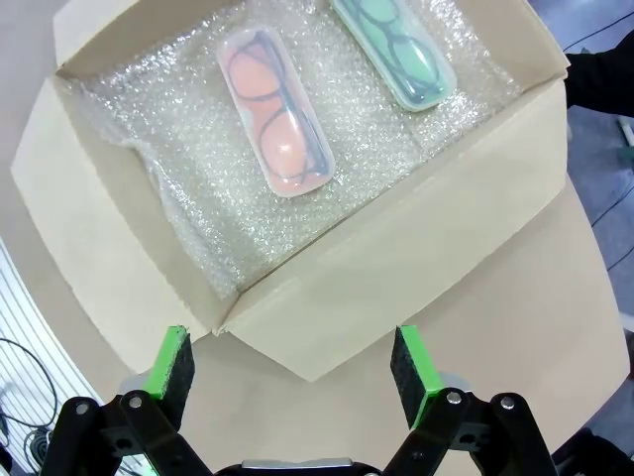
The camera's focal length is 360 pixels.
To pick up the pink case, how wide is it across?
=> 6.5 centimetres.
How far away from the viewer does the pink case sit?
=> 31.2 centimetres.
